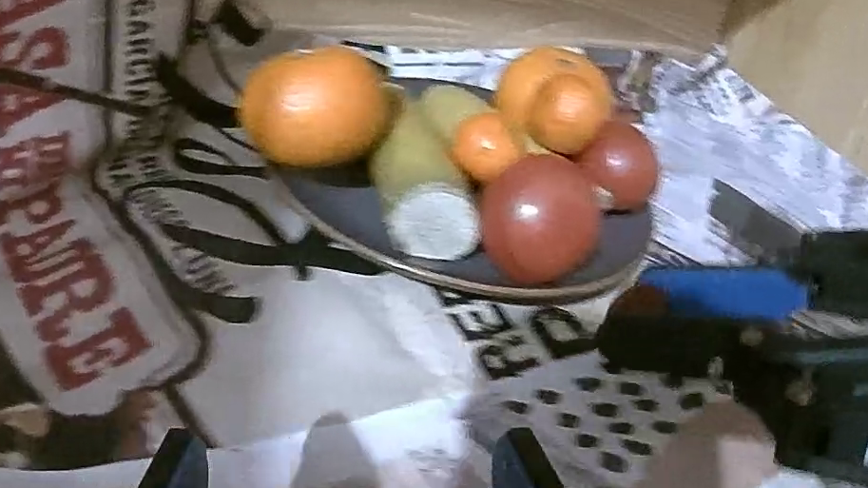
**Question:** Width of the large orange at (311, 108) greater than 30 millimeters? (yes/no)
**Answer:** yes

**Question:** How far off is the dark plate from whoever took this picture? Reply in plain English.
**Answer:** That's 246 millimeters.

